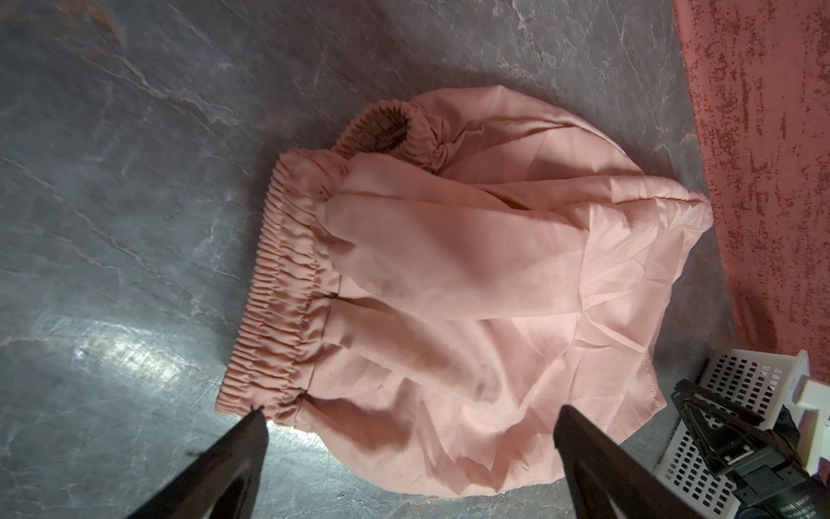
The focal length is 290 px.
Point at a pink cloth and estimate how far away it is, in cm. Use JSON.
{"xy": [416, 350], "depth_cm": 15.5}
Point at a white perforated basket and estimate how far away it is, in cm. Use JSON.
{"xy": [753, 377], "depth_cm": 51.2}
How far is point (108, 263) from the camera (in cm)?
13.5
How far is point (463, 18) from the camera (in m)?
0.199
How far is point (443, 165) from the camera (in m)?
0.198
